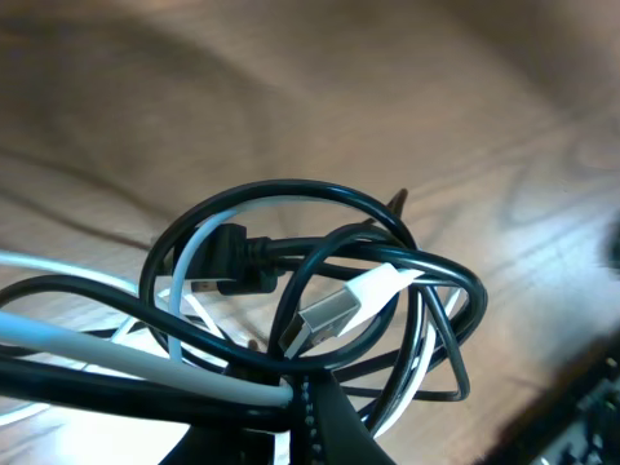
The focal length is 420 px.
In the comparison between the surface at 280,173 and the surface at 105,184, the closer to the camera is the surface at 105,184.
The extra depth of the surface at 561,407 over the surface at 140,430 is 162 mm.
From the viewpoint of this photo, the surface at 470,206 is 333 mm away.
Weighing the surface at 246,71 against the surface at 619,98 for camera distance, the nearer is the surface at 246,71.
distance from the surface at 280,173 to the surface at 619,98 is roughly 370 mm
